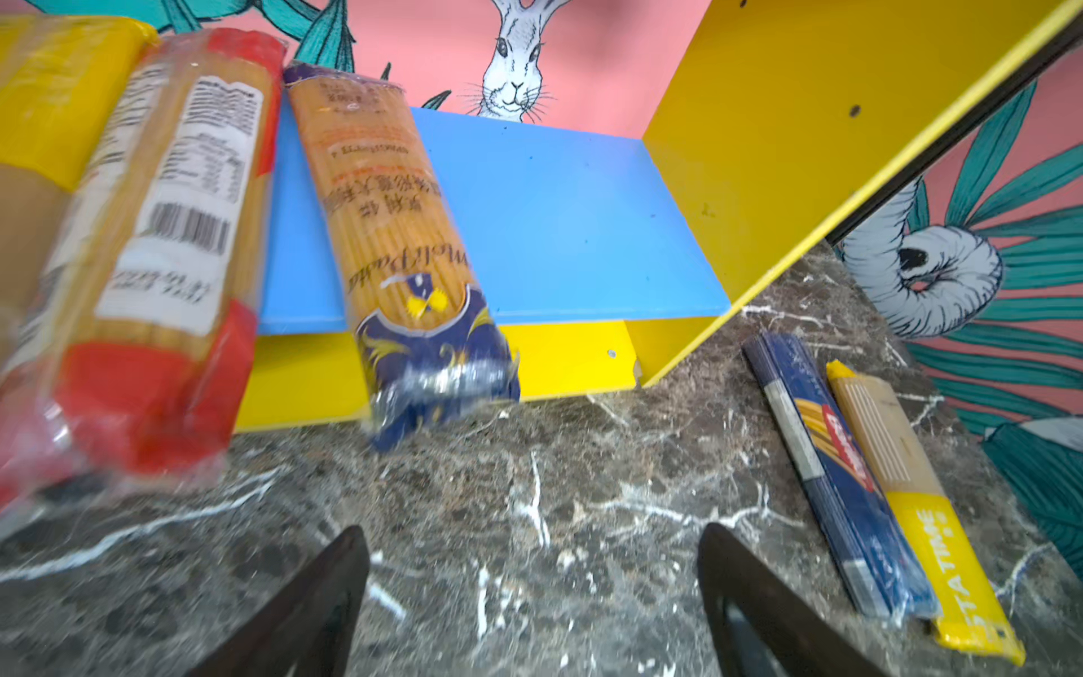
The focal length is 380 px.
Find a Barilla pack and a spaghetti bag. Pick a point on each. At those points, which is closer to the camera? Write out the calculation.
Barilla pack: pixel (885, 579), depth: about 32.9 cm
Spaghetti bag: pixel (437, 363), depth: about 16.8 cm
Compare the depths: 16.8 < 32.9
Closer: spaghetti bag
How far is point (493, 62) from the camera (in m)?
0.40
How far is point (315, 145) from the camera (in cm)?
23.7
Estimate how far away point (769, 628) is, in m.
0.07
